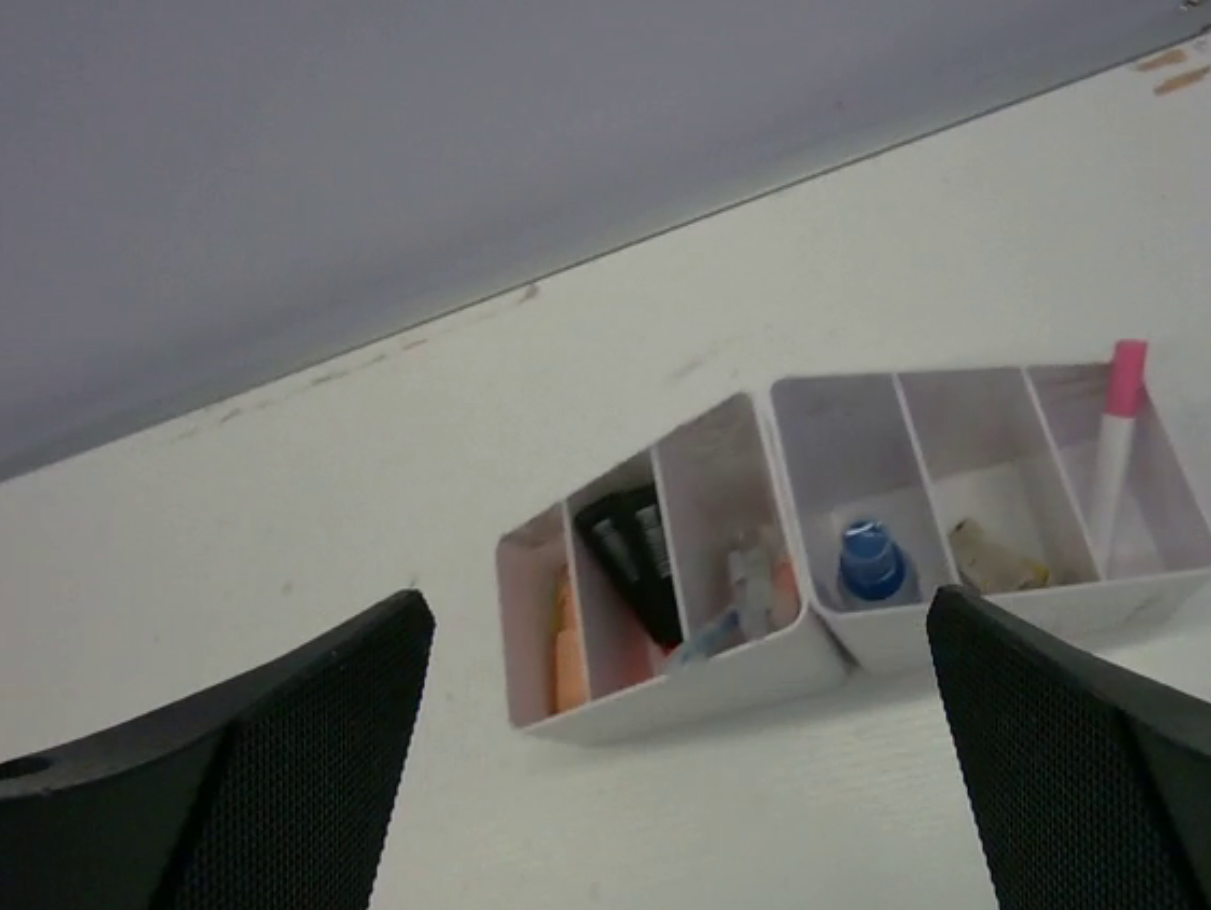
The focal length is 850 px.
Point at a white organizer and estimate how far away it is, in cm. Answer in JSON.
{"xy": [916, 453], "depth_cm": 31.2}
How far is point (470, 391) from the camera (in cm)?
53.5
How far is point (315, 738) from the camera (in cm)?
10.6
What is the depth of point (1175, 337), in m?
0.417
